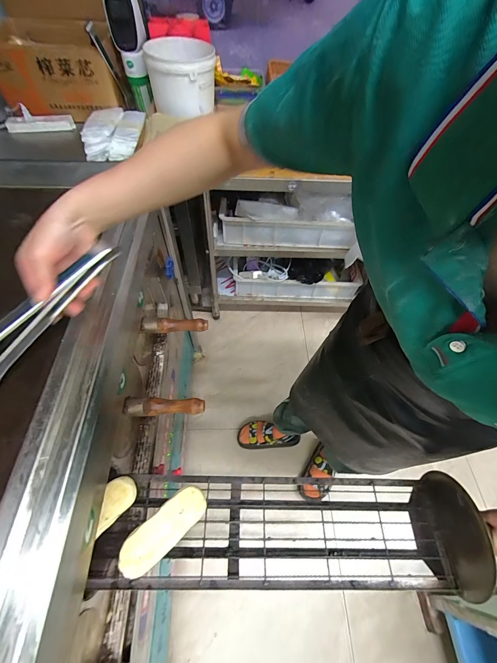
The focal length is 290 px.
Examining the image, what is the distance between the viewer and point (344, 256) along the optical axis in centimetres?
118.6

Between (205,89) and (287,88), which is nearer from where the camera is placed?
(287,88)

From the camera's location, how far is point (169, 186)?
14.58 inches

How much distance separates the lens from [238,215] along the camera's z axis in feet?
3.721

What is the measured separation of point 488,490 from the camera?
1.183 m

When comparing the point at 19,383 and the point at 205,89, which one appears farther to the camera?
the point at 205,89

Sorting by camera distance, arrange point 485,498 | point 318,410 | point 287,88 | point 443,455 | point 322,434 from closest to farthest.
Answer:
point 287,88, point 443,455, point 318,410, point 322,434, point 485,498

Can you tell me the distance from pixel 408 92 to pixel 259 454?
1232 millimetres

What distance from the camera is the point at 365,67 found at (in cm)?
18.9

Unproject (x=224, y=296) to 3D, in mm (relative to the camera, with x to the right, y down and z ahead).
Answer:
(-118, -171, 1420)

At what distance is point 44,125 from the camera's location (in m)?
1.066

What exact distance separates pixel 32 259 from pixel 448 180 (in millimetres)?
412

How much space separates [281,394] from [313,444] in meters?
0.261

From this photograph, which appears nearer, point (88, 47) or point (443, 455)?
point (443, 455)

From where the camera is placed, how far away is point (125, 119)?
3.229 feet

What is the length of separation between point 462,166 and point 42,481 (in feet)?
1.503

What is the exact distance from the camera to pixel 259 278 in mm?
1327

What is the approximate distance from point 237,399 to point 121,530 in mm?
807

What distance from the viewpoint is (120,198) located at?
0.358 m

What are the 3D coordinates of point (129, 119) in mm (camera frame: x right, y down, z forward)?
(-403, -720, 985)

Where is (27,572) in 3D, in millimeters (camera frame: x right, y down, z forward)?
(-207, 225, 271)

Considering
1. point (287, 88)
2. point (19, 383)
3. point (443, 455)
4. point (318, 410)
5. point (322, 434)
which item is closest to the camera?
point (287, 88)

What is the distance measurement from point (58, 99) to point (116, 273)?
3.696 feet
